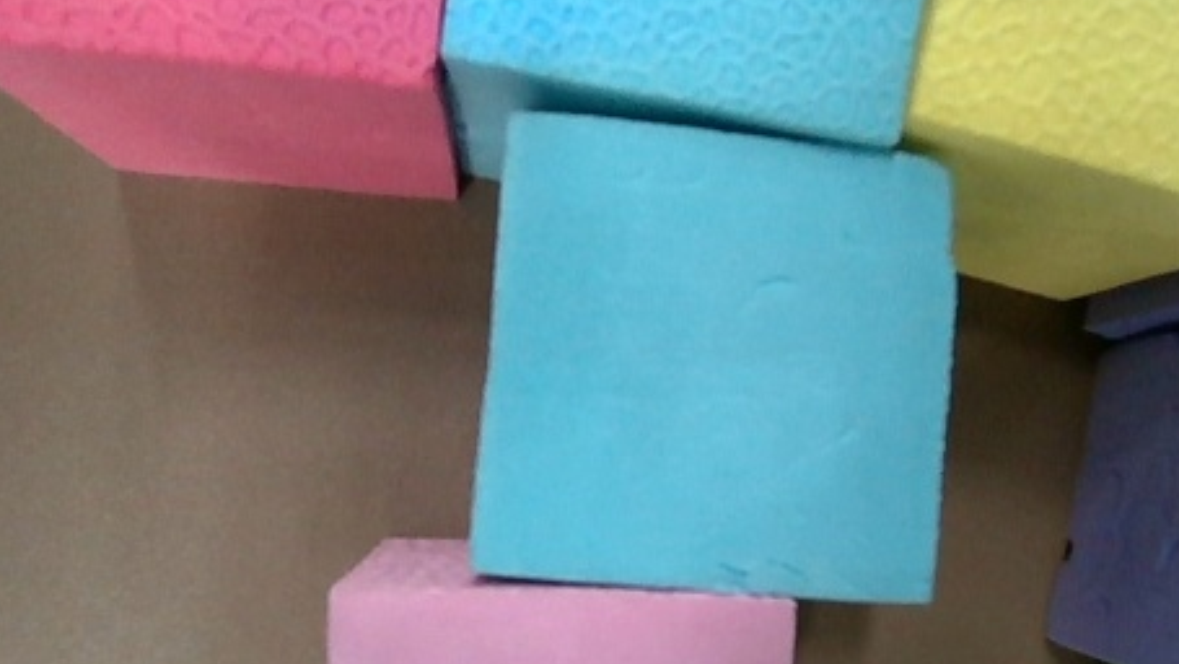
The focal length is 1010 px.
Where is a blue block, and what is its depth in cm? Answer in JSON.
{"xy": [719, 390], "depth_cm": 12.6}
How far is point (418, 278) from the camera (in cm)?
18.1
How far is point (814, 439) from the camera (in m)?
0.128
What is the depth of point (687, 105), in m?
0.124
